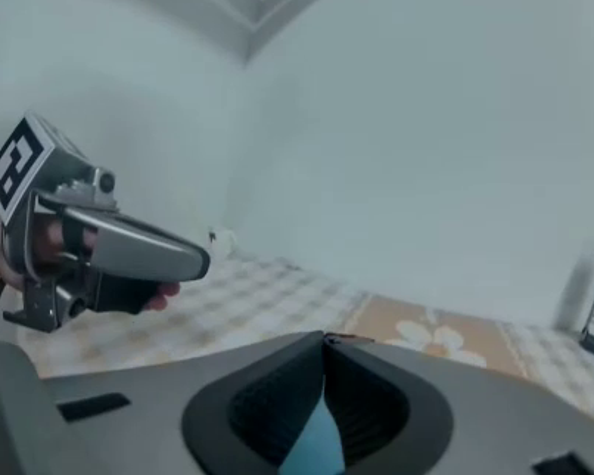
Question: At what distance from the camera does the point at 302,62 appear, in cm?
Answer: 57.1

Question: what is distance of the point at 373,195 to the camera
Give it in cm.
Answer: 51.3

Question: Please determine how far apart the point at 407,106 and the point at 174,164 are. Give it in cm.
Answer: 64.8

